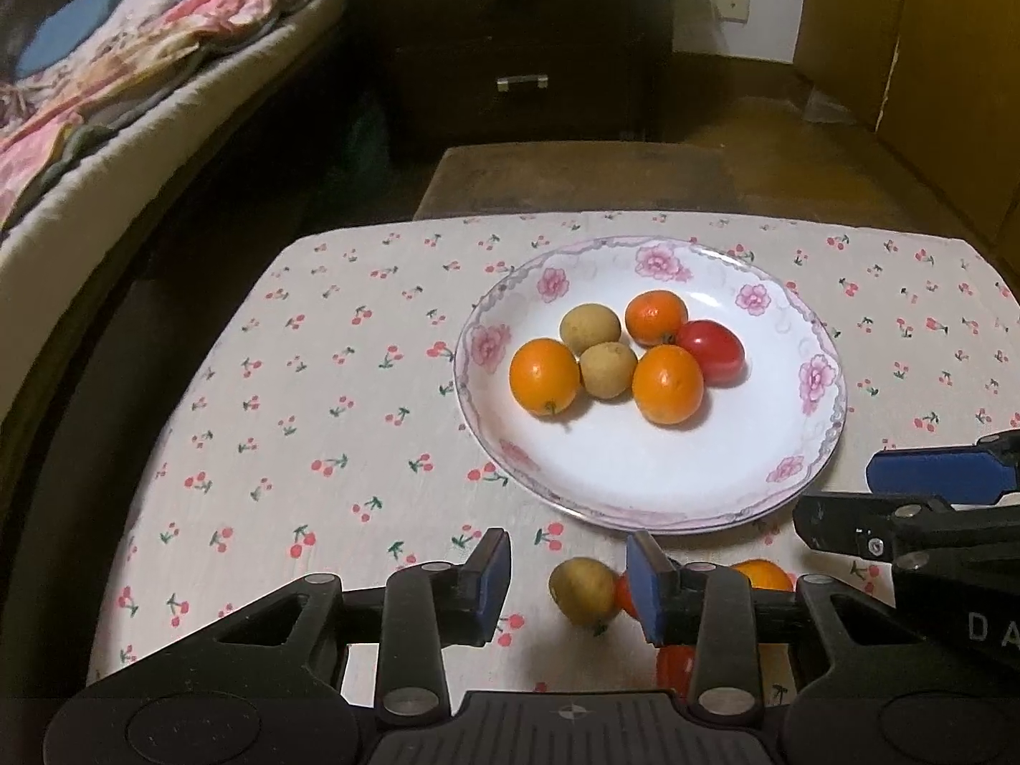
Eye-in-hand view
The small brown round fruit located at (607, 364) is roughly 2.6 centimeters across.
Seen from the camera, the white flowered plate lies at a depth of 25.1 centimeters.
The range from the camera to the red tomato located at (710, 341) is 25.7 centimeters.
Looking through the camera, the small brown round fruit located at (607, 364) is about 25.1 centimeters away.
